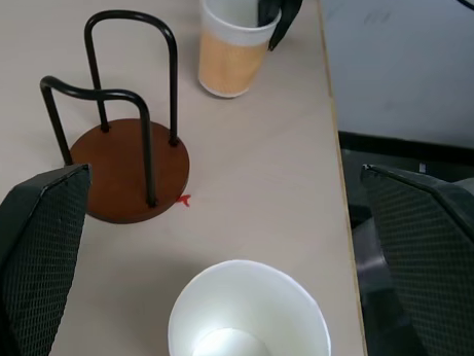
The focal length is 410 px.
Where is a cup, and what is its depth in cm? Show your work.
Position in the image: (234, 42)
Edges: (200, 39), (267, 41)
Size in the image = √((267 − 200)² + (41 − 39)²) = 67 px
Physical size ≈ 6.1 cm
Depth = focal length × physical size / size in the image = 410 × 6.1 / 67 = 37.3 cm
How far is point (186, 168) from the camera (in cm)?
33.8
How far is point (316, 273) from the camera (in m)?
0.29
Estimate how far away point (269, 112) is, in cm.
39.0
